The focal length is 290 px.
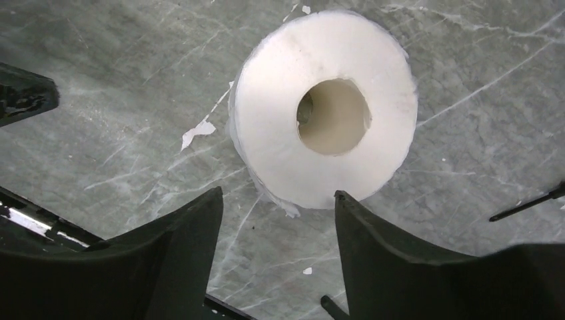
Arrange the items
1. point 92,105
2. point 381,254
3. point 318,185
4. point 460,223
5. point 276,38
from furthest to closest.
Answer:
point 460,223 → point 92,105 → point 318,185 → point 276,38 → point 381,254

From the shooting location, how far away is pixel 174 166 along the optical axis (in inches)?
9.48

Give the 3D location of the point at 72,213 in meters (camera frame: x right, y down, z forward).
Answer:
(-0.175, 0.045, 0.232)

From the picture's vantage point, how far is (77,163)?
0.22 m

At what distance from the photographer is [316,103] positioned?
235mm

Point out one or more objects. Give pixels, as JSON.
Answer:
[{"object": "plain white paper towel roll", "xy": [323, 110]}]

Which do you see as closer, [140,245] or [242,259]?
[140,245]

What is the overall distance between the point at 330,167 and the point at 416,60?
0.17 meters

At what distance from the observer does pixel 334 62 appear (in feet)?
0.47

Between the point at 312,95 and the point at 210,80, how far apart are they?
0.08m

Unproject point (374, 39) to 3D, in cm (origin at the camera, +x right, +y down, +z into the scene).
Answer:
(4.4, -6.0, 14.6)

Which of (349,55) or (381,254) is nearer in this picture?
(381,254)

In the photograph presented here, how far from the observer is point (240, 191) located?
0.26 m

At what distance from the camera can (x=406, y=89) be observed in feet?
0.51

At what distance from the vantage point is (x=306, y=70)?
14.3 cm

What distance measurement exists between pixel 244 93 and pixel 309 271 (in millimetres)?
220

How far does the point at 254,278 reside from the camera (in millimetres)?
285

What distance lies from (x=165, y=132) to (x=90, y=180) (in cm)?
7.0
